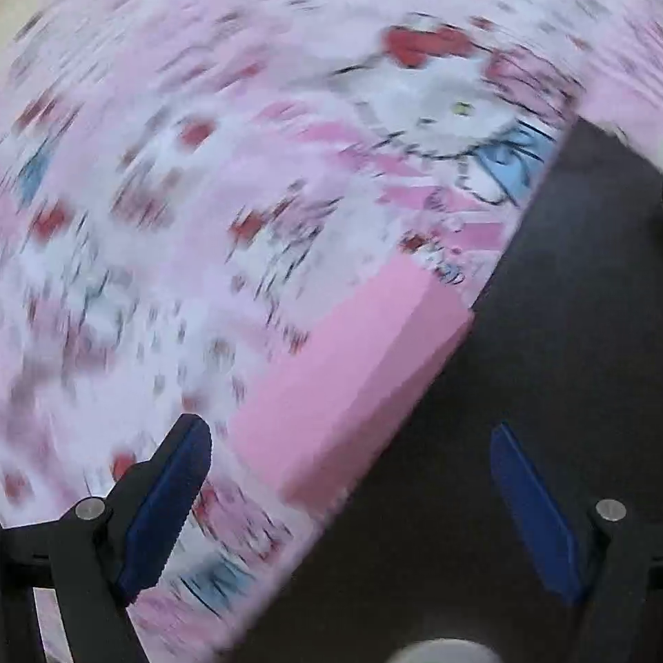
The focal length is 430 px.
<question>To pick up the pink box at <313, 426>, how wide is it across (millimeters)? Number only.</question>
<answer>57</answer>
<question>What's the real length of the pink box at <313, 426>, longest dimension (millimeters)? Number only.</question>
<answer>118</answer>
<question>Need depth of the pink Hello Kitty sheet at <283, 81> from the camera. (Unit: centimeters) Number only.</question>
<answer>24.5</answer>
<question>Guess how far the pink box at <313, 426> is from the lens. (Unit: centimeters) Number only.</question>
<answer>17.7</answer>
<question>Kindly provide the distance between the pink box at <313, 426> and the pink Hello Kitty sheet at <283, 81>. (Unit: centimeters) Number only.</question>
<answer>21.2</answer>
